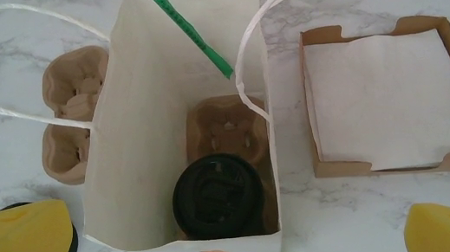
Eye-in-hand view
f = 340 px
Would a 0.4 metres advance of the TCP along its approach vector fall short of the paper bag at (x=154, y=93)? Reply YES or NO.

NO

Which direction, left or right, aligns the end effector with the paper bag at (x=154, y=93)?

left

